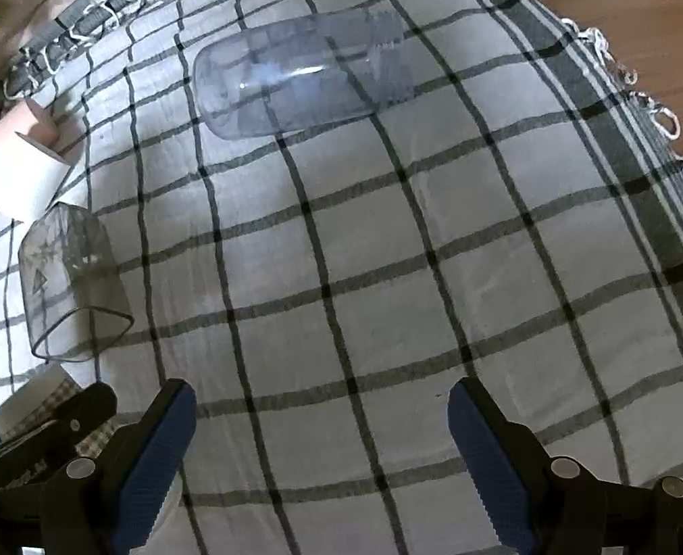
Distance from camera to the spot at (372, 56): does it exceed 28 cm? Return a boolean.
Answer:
False
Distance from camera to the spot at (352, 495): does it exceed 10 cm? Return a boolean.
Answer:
True
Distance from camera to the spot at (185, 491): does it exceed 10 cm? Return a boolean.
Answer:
True
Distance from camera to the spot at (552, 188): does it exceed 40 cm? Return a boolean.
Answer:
False
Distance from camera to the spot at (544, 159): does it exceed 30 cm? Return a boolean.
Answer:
False
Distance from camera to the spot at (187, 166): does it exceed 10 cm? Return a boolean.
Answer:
True
